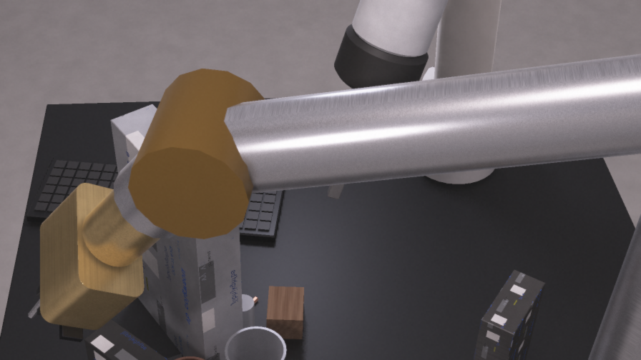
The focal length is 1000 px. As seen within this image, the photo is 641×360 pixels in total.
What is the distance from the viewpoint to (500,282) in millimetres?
1377

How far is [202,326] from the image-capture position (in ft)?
3.793

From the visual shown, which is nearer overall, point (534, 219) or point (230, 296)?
point (230, 296)

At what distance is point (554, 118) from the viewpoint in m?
0.614

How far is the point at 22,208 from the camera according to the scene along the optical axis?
2.481 metres

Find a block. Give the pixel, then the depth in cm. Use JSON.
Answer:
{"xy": [286, 311], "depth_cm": 127.8}

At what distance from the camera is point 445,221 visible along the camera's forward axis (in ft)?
4.809

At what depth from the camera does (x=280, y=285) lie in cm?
136.2

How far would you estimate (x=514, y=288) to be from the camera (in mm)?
1114

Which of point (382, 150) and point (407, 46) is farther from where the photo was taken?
point (407, 46)

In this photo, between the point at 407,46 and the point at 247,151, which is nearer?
the point at 247,151

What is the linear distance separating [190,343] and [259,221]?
0.874 ft

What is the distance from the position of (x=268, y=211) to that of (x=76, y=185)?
0.288m

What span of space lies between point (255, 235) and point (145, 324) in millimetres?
207

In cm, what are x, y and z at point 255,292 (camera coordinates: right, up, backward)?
(-8.7, -15.2, -135.1)

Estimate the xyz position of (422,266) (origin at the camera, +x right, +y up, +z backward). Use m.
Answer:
(0.142, -0.120, -1.396)

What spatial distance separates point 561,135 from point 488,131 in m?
0.045

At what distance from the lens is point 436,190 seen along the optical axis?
1.516 m
